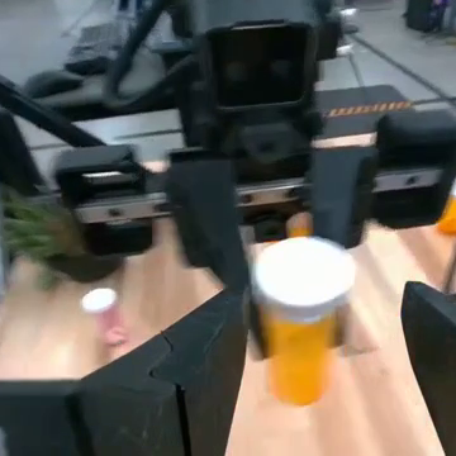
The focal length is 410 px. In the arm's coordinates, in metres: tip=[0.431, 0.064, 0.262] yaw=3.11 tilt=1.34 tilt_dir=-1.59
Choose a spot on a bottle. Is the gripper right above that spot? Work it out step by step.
Bottle: at (298, 342)
Where the gripper would land: (328, 300)
Error right in the image: about -0.009 m
Error up in the image: about -0.002 m
Image right, in the arm's axes = (cos(yaw), sin(yaw)) = (cos(3.11), sin(3.11)) = (-1.000, 0.032)
Image up, in the arm's axes = (-sin(yaw), cos(yaw)) = (-0.032, -1.000)
Move = error right * image right + error up * image up = -0.009 * (-1.000, 0.032) + (-0.002) * (-0.032, -1.000) = (0.009, 0.002) m
New position = tip + move = (0.431, 0.064) + (0.009, 0.002) = (0.440, 0.066) m
Length of the move = sqrt(0.009^2 + 0.002^2) = 0.009 m
Lined up (within 0.02 m)? 0.009 < 0.02, so yes
